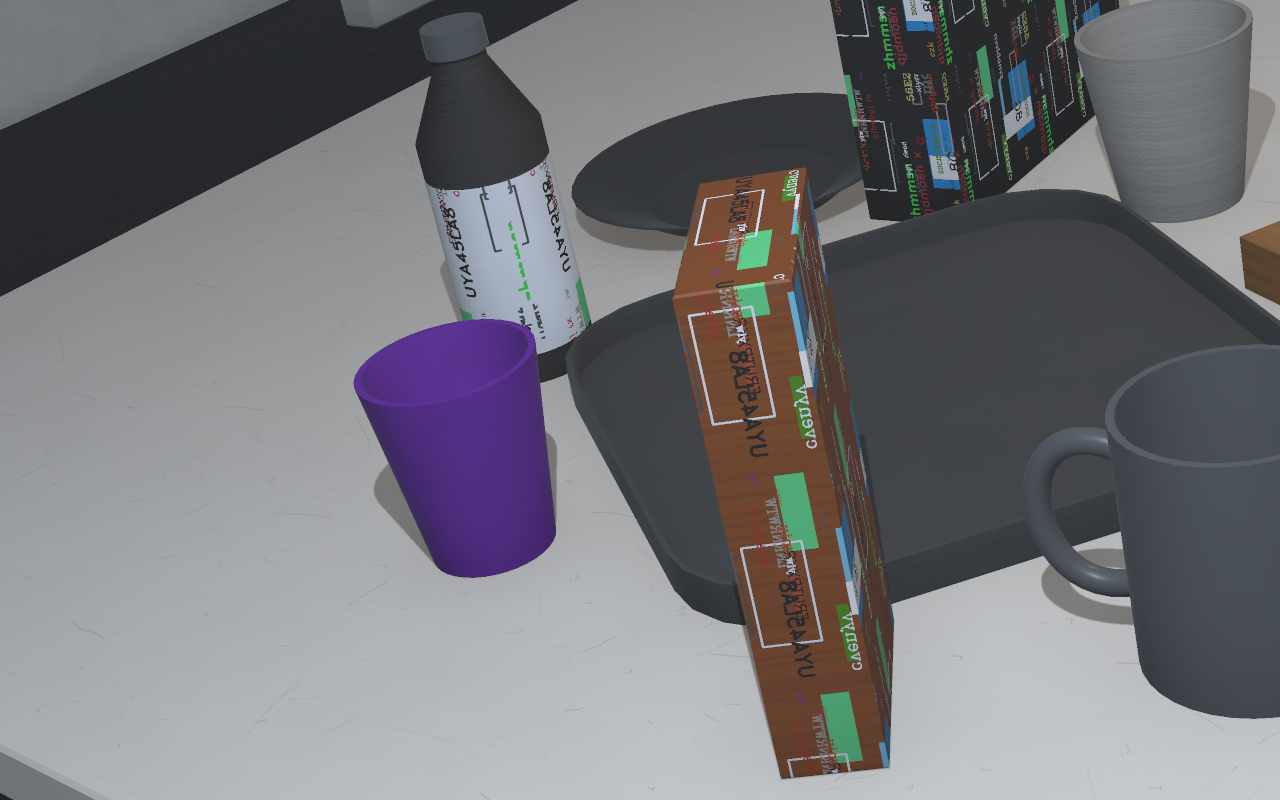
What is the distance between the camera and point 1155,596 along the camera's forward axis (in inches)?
31.48

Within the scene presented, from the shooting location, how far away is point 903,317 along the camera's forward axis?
1.124m

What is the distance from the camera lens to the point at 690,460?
3.416 ft

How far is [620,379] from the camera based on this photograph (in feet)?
3.705

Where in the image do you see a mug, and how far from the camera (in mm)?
[1188, 523], 772 mm

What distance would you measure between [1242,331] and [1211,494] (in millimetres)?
294

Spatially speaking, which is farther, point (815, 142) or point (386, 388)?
point (815, 142)

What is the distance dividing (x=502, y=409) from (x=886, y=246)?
30.1 centimetres

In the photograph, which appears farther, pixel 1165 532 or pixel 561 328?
pixel 561 328

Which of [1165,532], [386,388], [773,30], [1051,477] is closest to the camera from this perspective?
[1165,532]

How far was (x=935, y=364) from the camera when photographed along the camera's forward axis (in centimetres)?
107.4

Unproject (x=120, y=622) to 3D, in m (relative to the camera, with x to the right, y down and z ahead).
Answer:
(-0.223, 0.095, 1.026)

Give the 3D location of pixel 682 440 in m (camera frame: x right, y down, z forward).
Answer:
(0.019, 0.018, 1.060)

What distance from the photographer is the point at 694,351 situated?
75.1cm

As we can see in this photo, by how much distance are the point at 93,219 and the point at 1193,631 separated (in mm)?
2837

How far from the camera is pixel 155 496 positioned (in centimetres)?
113.0

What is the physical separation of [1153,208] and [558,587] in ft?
1.243

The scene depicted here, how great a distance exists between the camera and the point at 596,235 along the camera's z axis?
130.5 centimetres

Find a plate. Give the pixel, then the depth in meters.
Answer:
(719, 149), 1.363 meters
